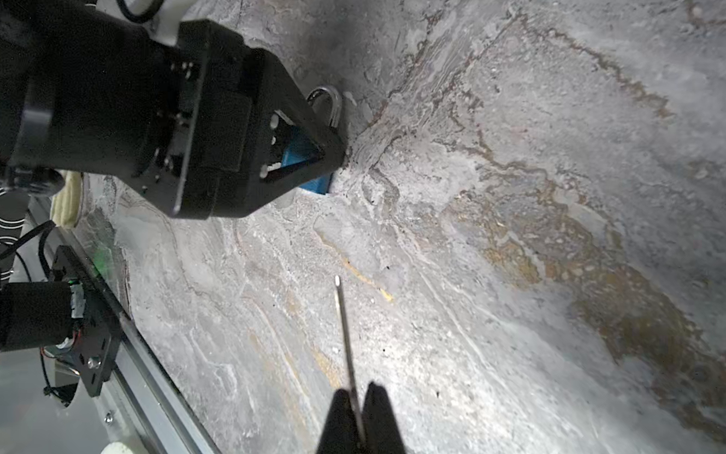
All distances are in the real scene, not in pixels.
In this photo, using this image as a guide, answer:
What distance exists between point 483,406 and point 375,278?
7.4 centimetres

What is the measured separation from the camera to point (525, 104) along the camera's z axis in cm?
16.0

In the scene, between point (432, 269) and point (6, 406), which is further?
point (6, 406)

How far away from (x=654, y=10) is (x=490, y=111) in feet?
0.22

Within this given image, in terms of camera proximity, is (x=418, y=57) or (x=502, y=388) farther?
(x=418, y=57)

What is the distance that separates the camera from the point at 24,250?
22.26 inches

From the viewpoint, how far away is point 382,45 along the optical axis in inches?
8.17

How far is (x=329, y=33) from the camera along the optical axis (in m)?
0.23

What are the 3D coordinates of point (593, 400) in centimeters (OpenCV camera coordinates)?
(8.5, 5.9, 14.1)

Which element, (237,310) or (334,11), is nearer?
(334,11)

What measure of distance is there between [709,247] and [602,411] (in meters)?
0.07

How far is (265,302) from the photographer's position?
24.7cm

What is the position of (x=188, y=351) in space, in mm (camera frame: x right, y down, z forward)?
(-138, 91, 295)

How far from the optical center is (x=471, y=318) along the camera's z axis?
0.17 meters

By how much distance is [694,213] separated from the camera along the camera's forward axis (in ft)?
0.42

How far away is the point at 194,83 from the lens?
0.420ft

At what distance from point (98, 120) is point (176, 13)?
0.05 metres
